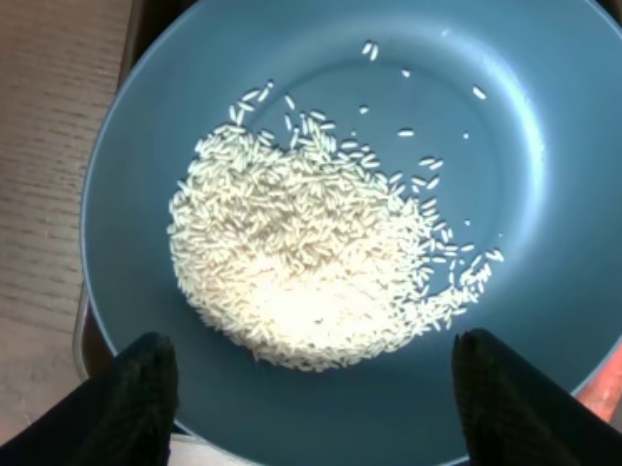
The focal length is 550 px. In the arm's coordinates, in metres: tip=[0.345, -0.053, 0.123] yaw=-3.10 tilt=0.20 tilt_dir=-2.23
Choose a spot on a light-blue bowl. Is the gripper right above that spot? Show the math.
Light-blue bowl: at (474, 17)
Spot straight below the gripper: (272, 157)
Offset right in the picture ≈ 0.070 m
Offset up in the picture ≈ 0.054 m
Picture right, in the arm's axes = (cos(yaw), sin(yaw)) = (cos(-3.10), sin(-3.10)) = (-0.999, -0.042)
Picture up, in the arm's axes = (-sin(yaw), cos(yaw)) = (0.042, -0.999)
Move = offset right × picture right + offset up × picture up = 0.070 × (-0.999, -0.042) + 0.054 × (0.042, -0.999) = (-0.068, -0.057) m
Target = tip + move = (0.345, -0.053) + (-0.068, -0.057) = (0.277, -0.110) m
Distance to move = √((-0.068)² + (-0.057)²) = 0.089 m
Lined up (within 0.02 m)? 0.089 ≥ 0.02, so no
